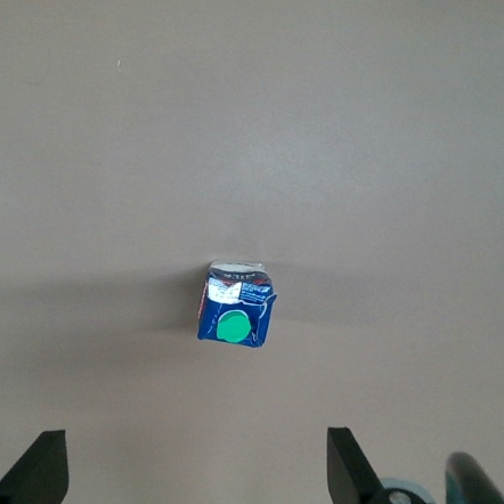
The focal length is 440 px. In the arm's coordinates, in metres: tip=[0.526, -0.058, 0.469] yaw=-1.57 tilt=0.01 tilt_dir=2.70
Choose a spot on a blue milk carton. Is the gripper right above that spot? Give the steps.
Blue milk carton: pixel (240, 295)
Where the gripper would land: (213, 301)
Gap right in the picture ≈ 0.026 m
Gap up in the picture ≈ 0.005 m
Picture right, in the arm's axes = (cos(yaw), sin(yaw)) = (cos(-1.57), sin(-1.57)) = (0.001, -1.000)
Picture up, in the arm's axes = (-sin(yaw), cos(yaw)) = (1.000, 0.001)
Move = gap right × picture right + gap up × picture up = 0.026 × (0.001, -1.000) + 0.005 × (1.000, 0.001) = (0.005, -0.026) m
New position = tip + move = (0.526, -0.058) + (0.005, -0.026) = (0.531, -0.084) m
Distance to move = √(0.005² + (-0.026)²) = 0.026 m
Lined up (within 0.02 m)? 0.026 ≥ 0.02, so no
